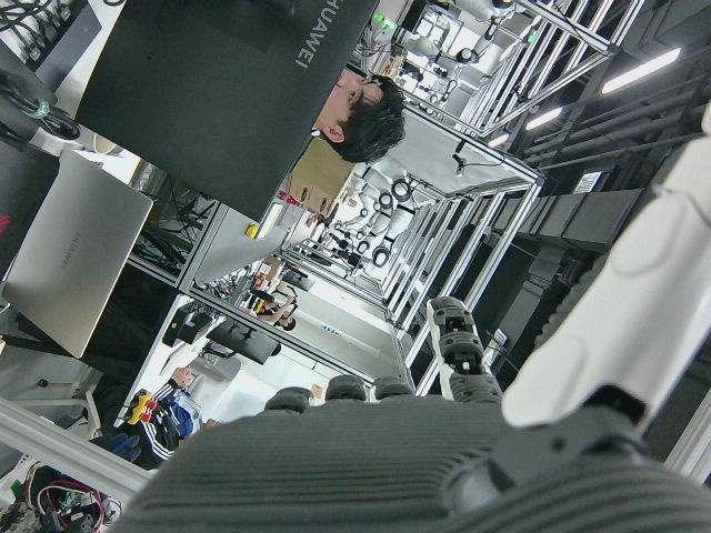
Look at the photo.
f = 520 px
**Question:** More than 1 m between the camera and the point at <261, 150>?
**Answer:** no

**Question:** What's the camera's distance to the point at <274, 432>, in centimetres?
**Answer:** I'd say 10.3 cm.

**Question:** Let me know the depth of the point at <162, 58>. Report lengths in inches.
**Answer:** Estimated at 28.1 in.

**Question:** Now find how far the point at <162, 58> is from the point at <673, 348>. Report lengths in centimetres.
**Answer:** They're about 77.3 cm apart.

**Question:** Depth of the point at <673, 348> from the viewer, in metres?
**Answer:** Approximately 0.079 m.

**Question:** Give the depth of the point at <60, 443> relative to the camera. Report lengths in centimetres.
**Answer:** 58.2 cm or so.

